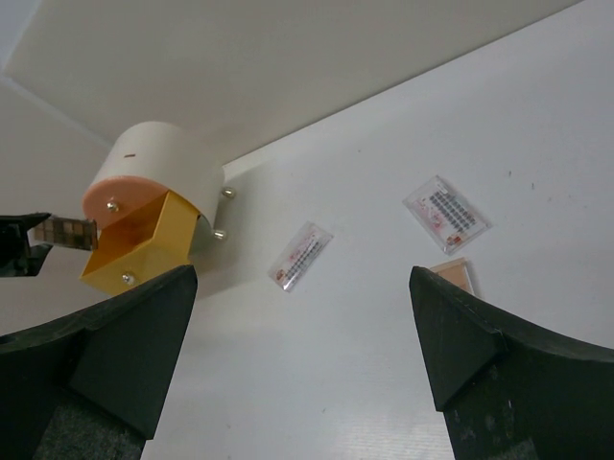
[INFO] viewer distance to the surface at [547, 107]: 20 in.
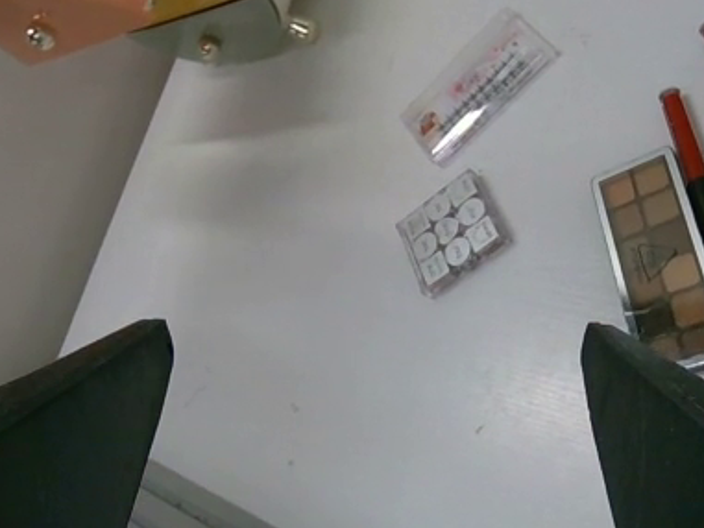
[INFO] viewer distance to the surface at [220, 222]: 28 in.
